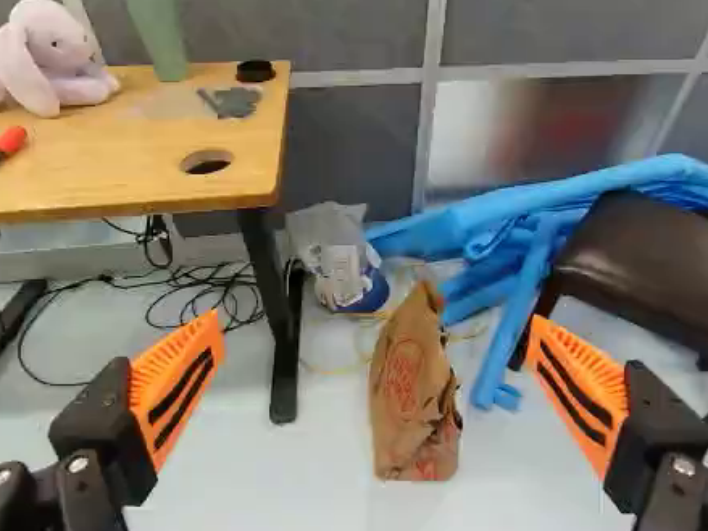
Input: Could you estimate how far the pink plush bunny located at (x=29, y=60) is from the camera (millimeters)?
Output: 659
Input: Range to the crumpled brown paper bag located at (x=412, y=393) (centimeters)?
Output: 88.1
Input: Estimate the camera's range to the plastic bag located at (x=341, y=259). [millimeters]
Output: 1110
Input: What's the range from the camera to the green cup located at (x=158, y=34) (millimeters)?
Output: 786
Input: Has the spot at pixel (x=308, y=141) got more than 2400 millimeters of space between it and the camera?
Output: No
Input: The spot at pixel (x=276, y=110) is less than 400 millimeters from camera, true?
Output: No
